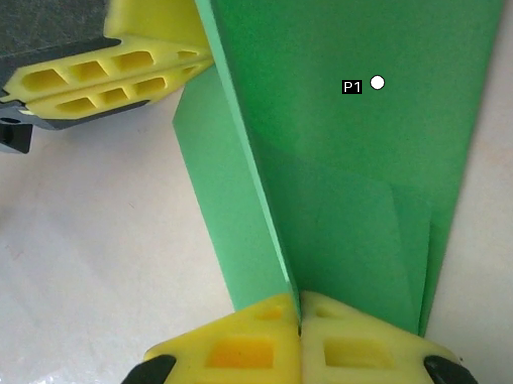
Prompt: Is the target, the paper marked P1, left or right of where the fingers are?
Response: Right

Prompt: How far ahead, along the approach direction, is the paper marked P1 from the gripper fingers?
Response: 2.4 cm

